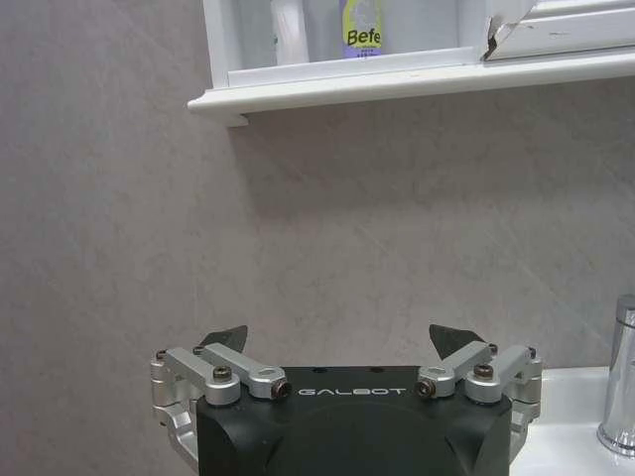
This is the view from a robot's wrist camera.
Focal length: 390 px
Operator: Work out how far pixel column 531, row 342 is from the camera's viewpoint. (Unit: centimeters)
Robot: around 54.2 cm
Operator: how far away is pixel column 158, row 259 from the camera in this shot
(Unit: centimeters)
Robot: around 55.7 cm
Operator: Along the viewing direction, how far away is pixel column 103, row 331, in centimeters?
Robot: around 58.3 cm
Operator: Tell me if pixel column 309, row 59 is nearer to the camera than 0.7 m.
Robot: yes
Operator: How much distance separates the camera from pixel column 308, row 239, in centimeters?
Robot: around 53.7 cm
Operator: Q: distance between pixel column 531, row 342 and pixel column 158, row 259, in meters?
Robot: around 0.540 m
